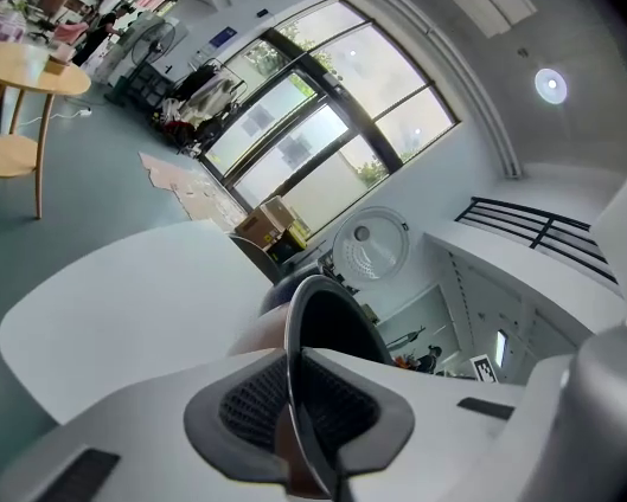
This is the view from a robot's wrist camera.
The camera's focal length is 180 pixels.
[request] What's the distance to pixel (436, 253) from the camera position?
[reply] ~396.6 centimeters
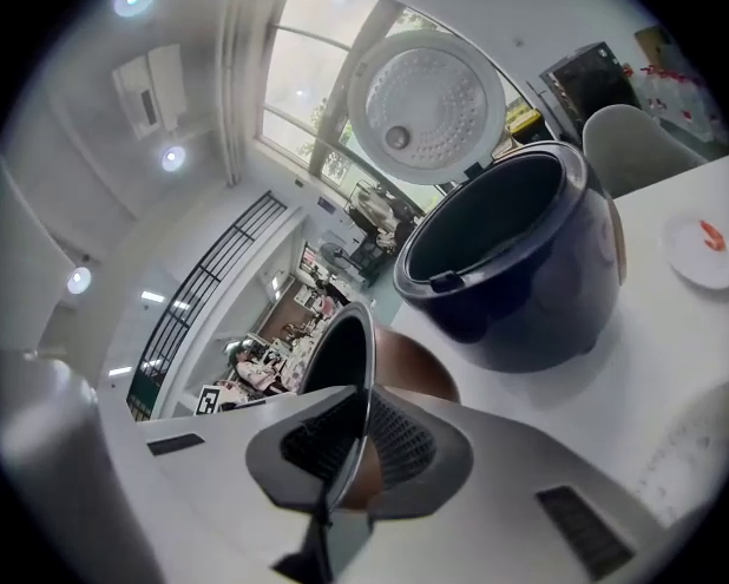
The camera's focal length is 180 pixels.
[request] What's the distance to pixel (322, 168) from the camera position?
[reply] ~421.7 centimeters
